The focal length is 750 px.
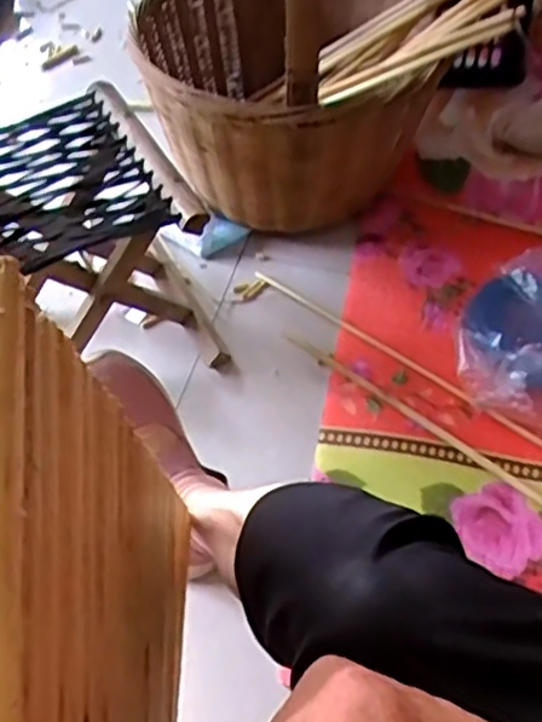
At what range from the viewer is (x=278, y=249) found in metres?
1.034

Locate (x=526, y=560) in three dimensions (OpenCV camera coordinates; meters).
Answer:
(0.260, 0.202, 0.785)

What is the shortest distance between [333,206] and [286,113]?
0.154m

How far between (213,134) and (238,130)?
0.036m

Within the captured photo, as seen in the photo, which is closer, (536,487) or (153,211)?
(153,211)

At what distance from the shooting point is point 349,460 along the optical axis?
84.0 centimetres

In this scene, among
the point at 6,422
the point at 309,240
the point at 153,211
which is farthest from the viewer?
the point at 309,240

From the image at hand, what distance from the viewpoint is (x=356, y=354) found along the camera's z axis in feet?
3.031

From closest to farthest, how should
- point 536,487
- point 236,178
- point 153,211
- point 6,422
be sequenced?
point 6,422, point 153,211, point 536,487, point 236,178

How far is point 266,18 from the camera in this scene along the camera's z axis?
3.342 feet

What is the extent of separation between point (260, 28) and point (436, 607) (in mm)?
910

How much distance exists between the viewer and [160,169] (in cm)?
75.5

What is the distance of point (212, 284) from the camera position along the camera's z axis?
39.12 inches

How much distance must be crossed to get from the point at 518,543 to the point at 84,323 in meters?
0.522

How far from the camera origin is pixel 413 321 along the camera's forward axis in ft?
3.119

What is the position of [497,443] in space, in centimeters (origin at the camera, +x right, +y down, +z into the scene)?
(25.5, 9.2, 86.1)

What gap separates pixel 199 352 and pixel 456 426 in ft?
1.035

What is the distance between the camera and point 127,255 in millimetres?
787

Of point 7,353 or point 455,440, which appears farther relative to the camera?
point 455,440

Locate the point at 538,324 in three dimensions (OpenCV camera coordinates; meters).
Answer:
(0.312, -0.043, 0.884)

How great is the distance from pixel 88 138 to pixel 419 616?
0.637 meters

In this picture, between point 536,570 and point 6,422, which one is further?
point 536,570

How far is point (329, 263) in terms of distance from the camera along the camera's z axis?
1038 millimetres
